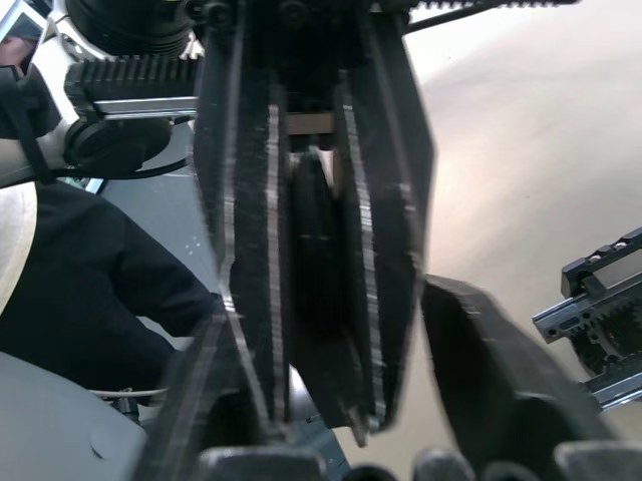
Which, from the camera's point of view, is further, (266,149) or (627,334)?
(627,334)

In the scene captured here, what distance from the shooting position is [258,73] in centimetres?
6.9

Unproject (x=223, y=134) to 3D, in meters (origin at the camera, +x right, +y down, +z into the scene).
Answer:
(-0.016, -0.016, 0.063)

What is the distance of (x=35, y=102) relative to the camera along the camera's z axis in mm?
208

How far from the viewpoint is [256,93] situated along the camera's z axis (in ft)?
0.220

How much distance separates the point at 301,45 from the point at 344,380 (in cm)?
6.4

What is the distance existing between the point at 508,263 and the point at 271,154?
0.665ft

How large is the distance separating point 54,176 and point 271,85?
227 mm

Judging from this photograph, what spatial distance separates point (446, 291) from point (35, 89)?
237 mm

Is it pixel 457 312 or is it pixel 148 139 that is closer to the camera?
pixel 457 312

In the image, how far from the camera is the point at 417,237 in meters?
0.063

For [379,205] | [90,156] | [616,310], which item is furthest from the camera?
[90,156]

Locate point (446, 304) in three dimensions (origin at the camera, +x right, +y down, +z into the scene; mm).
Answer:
(24, 13, 74)

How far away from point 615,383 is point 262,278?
151 millimetres

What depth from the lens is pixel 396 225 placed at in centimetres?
6.2

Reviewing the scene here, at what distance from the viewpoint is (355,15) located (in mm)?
70

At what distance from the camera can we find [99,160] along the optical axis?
0.722ft

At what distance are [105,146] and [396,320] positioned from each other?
21.2 cm

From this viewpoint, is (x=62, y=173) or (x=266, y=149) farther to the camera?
(x=62, y=173)

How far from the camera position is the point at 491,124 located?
271 mm

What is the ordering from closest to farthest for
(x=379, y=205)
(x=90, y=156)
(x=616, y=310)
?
1. (x=379, y=205)
2. (x=616, y=310)
3. (x=90, y=156)

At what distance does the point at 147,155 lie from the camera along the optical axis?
23.6 cm

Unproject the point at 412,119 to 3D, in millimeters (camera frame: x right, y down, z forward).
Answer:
(16, -20, 67)
